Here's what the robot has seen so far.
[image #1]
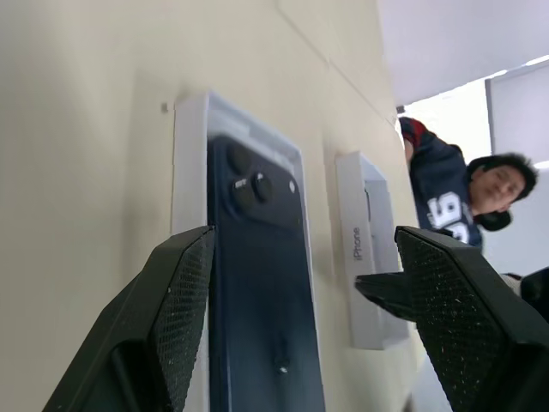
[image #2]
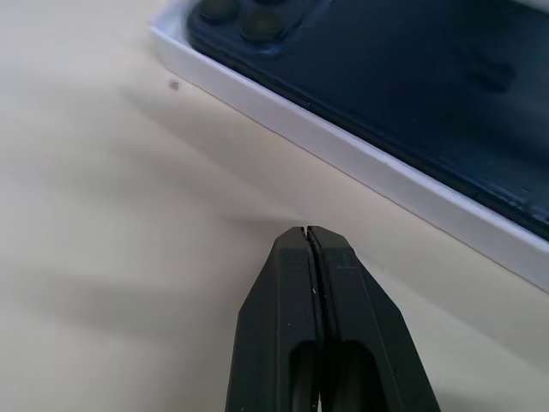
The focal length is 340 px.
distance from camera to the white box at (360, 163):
0.102 meters.
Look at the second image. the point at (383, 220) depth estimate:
0.103 meters.
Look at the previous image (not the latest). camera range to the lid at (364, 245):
0.319 meters.
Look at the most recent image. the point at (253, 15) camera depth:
0.110 meters.
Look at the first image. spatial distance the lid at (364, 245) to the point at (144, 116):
0.235 meters.
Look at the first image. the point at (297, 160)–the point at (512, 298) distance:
0.182 meters.
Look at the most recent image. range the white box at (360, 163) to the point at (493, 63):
0.053 meters.
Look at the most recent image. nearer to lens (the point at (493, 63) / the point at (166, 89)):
The point at (493, 63).
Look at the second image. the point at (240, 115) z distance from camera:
0.121 meters.
